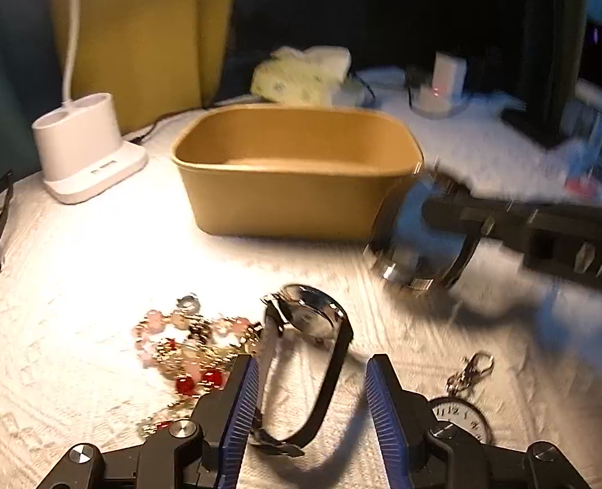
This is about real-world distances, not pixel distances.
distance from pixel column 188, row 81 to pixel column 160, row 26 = 9.0 cm
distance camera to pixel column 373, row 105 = 46.1 cm
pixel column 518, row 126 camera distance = 43.0 cm
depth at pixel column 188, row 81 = 40.2 cm
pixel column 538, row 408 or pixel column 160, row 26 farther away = pixel column 160, row 26
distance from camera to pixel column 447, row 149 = 35.7 cm
